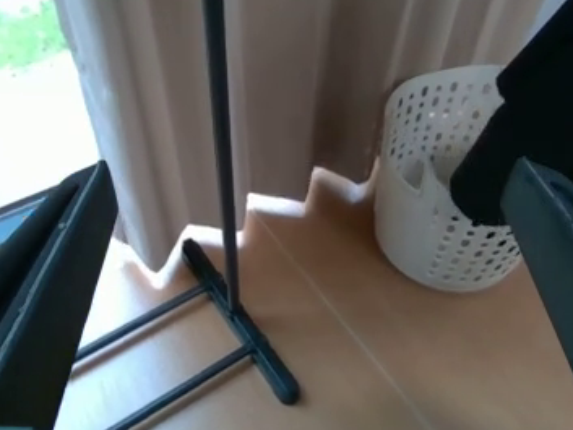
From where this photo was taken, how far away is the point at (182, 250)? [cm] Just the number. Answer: 119.1
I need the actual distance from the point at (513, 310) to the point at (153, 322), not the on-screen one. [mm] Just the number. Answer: 763
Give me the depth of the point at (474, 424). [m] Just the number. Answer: 0.991
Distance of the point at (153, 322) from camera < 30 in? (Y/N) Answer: N
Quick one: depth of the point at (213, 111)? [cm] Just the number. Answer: 65.5
